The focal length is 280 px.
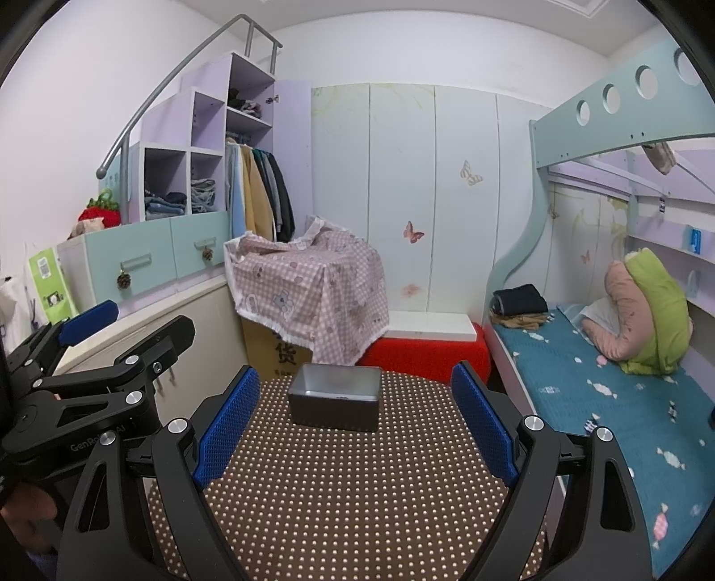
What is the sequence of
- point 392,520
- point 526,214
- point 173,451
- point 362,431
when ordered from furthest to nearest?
point 526,214, point 362,431, point 392,520, point 173,451

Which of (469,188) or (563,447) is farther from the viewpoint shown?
(469,188)

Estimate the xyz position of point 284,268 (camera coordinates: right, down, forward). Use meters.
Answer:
(-0.259, -0.113, 1.039)

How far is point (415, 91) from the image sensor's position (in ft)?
4.38

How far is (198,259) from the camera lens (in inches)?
40.70

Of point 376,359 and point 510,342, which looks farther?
point 376,359

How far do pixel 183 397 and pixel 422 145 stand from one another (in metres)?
1.76

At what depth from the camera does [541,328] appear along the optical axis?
1.32 metres

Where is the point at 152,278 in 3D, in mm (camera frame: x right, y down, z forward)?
(-713, -68, 797)

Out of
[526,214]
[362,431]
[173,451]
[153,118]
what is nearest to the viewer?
[173,451]

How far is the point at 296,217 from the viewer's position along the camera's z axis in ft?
5.43

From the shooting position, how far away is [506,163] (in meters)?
1.35

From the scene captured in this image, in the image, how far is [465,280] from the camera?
1644 millimetres

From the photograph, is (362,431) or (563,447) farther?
(362,431)

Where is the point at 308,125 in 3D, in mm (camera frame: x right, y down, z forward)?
(-275, -1071, 1471)

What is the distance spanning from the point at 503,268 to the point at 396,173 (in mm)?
879

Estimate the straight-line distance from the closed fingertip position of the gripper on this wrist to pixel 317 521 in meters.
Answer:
0.27

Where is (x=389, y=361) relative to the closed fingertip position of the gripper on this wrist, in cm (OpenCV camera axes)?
(20.4, 31.5, 136.7)

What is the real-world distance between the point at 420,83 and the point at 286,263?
1.41 metres

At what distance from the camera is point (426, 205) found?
5.109 feet

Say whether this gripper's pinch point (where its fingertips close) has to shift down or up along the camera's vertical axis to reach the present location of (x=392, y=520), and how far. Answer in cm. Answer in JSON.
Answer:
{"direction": "down", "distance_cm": 23.0}

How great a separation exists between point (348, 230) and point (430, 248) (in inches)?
20.16

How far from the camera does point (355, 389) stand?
41.5cm

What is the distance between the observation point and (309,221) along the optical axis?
5.377ft

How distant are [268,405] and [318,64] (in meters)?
1.99

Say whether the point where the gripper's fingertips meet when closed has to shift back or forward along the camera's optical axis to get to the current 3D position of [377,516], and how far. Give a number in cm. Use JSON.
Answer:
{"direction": "forward", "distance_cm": 12.8}

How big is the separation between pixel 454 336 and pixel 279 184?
131.8cm
